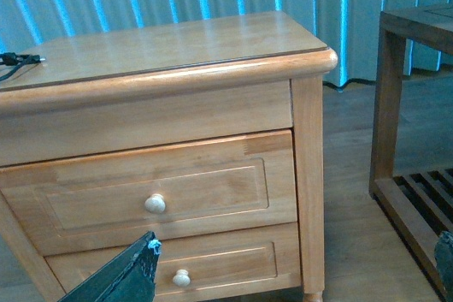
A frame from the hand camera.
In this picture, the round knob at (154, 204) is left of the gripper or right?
left

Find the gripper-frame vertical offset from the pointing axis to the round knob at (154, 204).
193 millimeters down

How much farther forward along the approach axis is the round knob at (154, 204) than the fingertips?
273 millimeters

